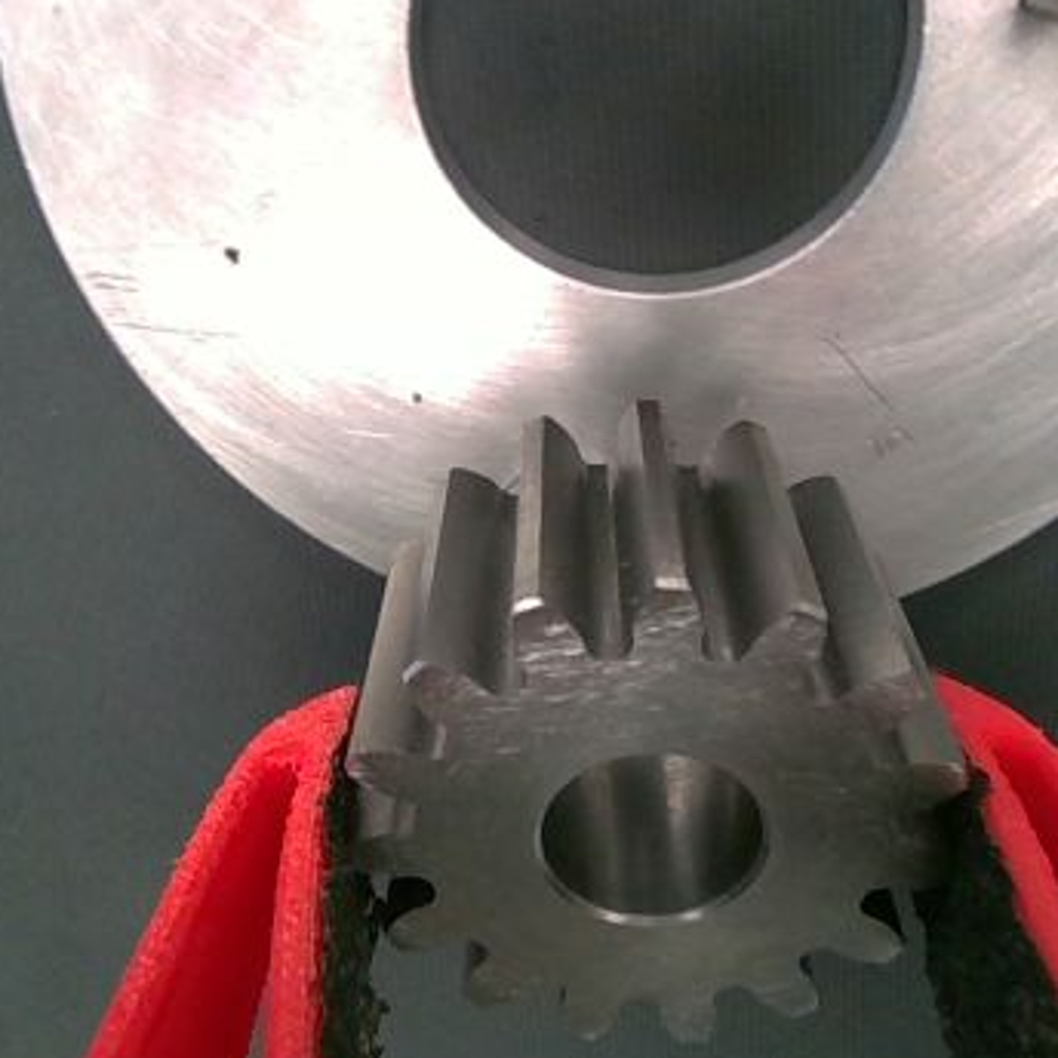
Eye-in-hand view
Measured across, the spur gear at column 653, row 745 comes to 1.5 in.
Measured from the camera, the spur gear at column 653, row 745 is 3.0 in away.
